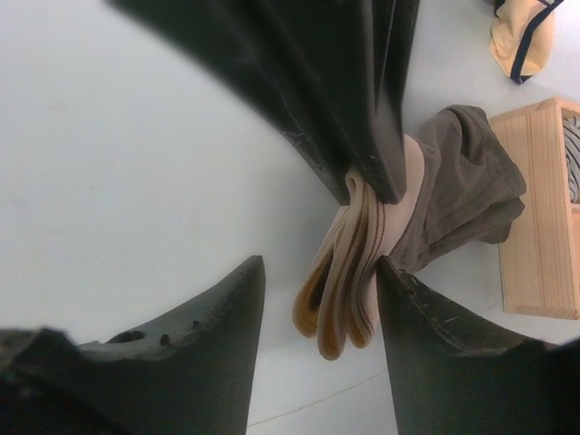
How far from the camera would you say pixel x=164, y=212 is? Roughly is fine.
18 cm
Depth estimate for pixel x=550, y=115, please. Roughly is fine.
26 cm
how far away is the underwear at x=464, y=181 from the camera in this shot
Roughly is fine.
22 cm
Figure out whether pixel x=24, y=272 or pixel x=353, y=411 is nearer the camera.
Pixel x=24, y=272
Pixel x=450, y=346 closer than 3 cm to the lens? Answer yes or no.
No
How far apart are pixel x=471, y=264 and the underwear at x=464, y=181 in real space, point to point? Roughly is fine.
9 cm
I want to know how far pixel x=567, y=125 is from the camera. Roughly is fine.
28 cm
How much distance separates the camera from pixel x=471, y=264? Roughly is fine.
28 cm
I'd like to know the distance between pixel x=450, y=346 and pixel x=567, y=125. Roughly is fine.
30 cm
